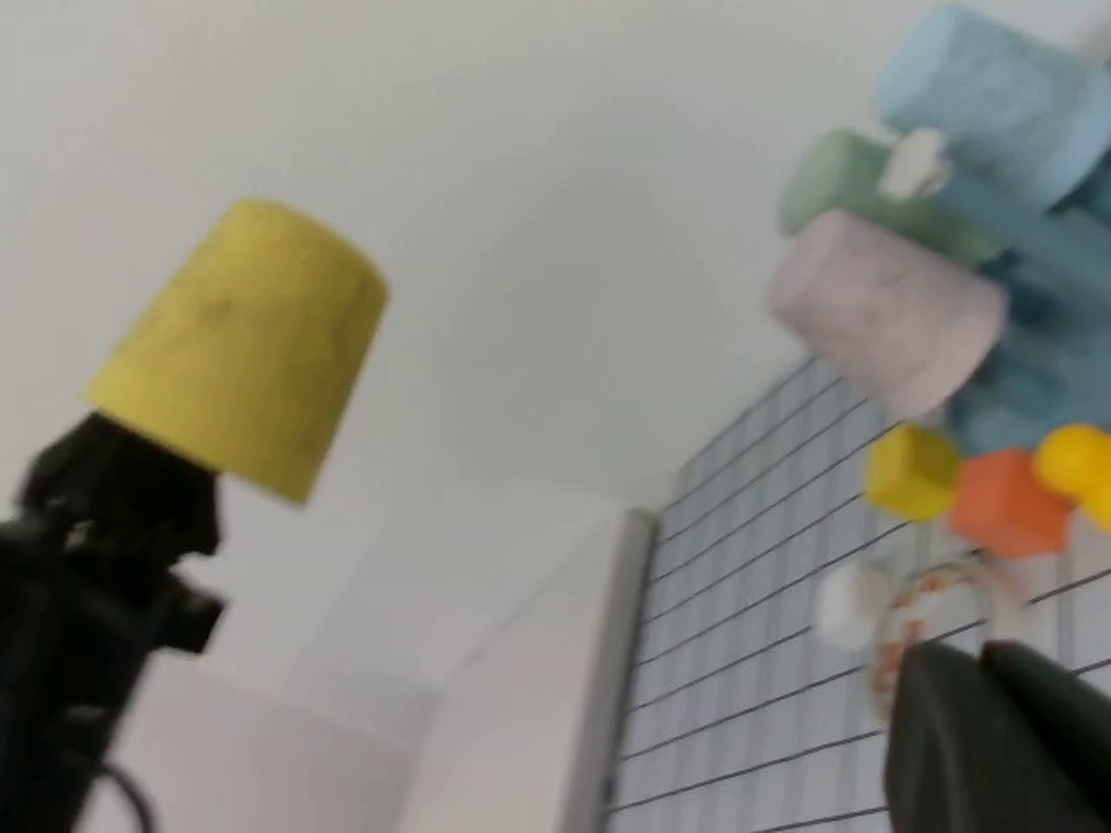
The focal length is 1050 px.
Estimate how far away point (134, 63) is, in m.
0.705
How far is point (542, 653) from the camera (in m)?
1.040
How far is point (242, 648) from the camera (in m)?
1.379
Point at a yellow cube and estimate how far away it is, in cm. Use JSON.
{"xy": [912, 460], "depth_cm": 47.4}
